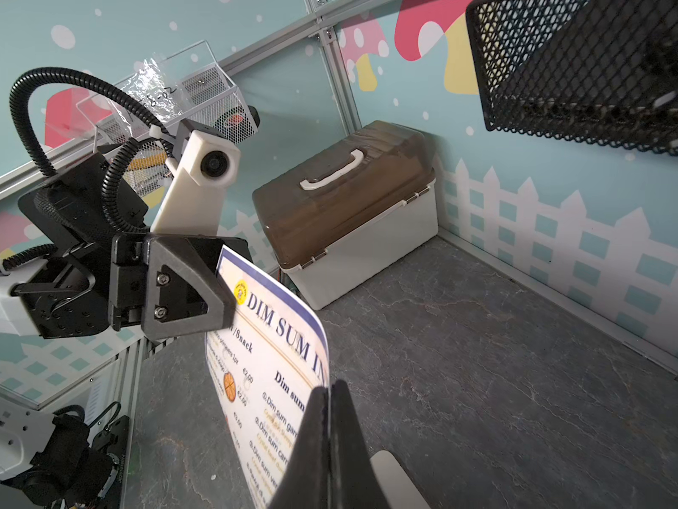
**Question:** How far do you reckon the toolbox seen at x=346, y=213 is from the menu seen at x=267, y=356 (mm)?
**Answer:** 387

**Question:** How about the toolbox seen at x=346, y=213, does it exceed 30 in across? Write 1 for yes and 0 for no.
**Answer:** 0

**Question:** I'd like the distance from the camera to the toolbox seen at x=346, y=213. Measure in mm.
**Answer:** 500

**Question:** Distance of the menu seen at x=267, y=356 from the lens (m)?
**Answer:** 0.133

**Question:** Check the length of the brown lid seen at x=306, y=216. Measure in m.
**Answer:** 0.313

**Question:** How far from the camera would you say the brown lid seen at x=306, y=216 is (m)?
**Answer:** 0.477

